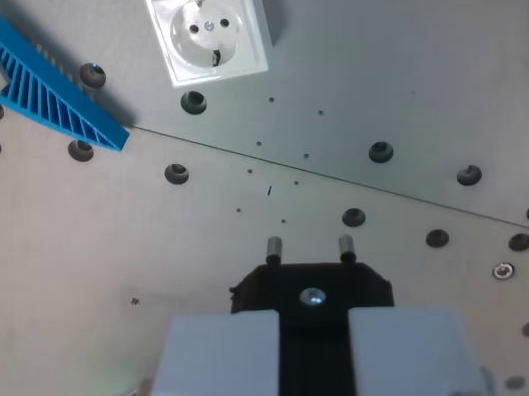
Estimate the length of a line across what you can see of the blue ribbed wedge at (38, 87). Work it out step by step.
Actual size ~ 3.8 cm
Endpoints: (17, 112), (56, 67)
Size in the image = sqrt((56 - 17)**2 + (112 - 67)**2) = 60 px
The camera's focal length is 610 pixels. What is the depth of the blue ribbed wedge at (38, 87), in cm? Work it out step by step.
Distance = focal length * actual size / size in the image = 610 * 3.8 / 60 = 38.6 cm
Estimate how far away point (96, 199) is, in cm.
46.7
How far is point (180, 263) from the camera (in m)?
0.50
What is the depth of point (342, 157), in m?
0.45
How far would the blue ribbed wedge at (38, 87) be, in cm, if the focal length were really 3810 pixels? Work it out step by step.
Distance = focal length * actual size / size in the image = 3810 * 3.8 / 60 = 241.3 cm
